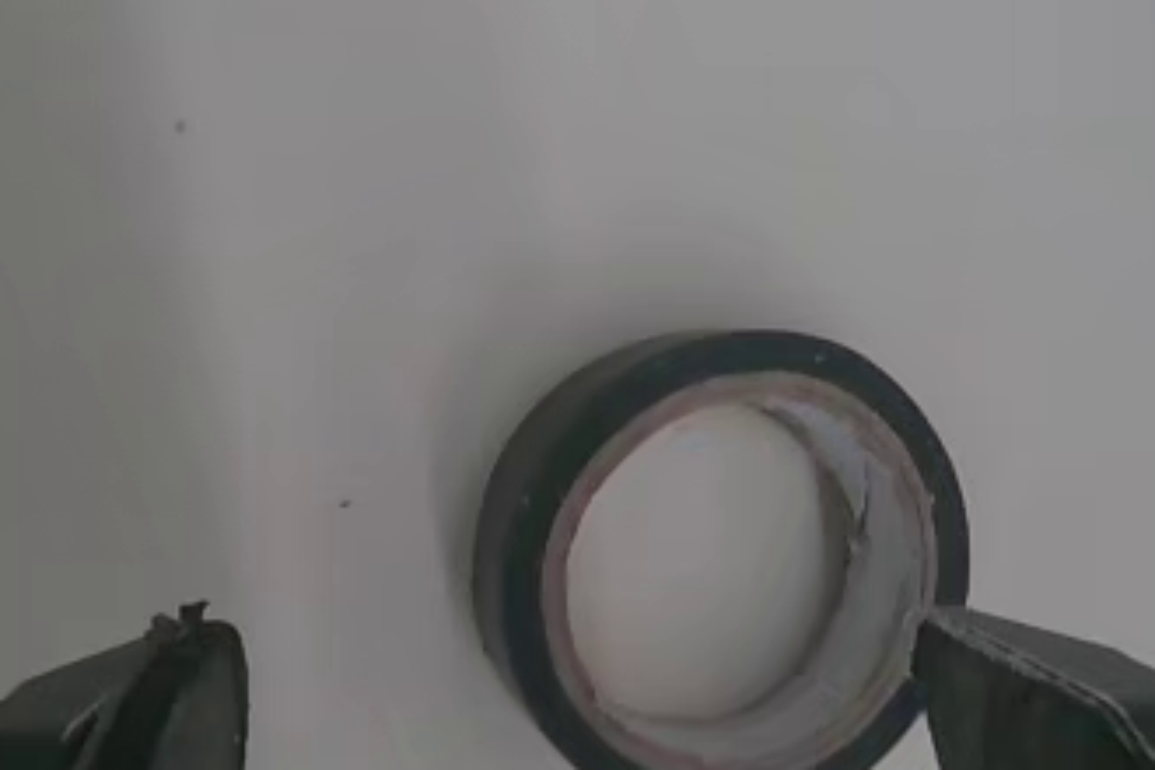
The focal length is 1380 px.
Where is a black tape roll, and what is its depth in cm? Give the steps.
Pixel: (778, 754)
Opposite edges: (474, 577), (967, 577)
Span in the image = 967 − 474 = 493 px
Physical span ≈ 5.3 cm
Distance from the camera = focal length × physical span ÷ span in the image = 1380 × 5.3 ÷ 493 = 14.8 cm
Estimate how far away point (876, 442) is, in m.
0.144
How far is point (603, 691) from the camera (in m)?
0.151
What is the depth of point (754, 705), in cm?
15.3
